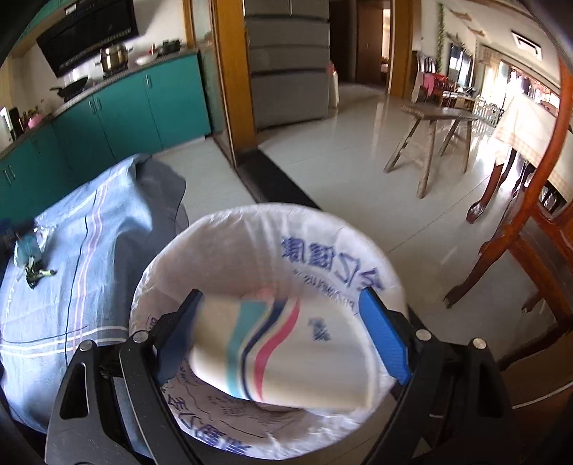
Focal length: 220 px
I want to know how far pixel <210, 85> is from pixel <271, 241>. Answer in metres. A rough figure will do.
Answer:
1.42
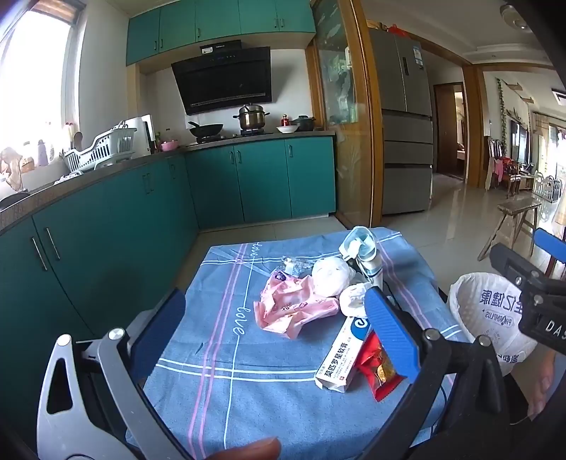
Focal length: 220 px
I want to know how far pixel <448, 184> is from pixel <372, 266>. Answer in metres. A rough figure will do.
Answer:
3.92
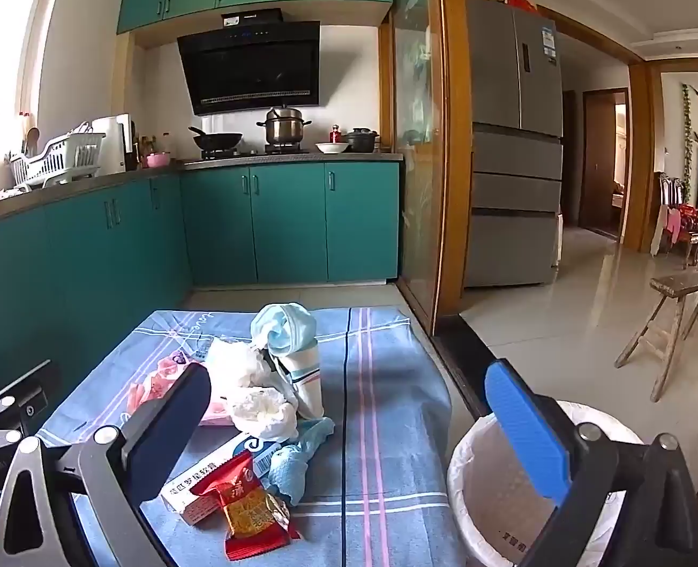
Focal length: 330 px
I want to know how far pixel <340, 222> is from pixel <624, 276>. Answer in metres. A rough figure will do.
Answer:
2.47
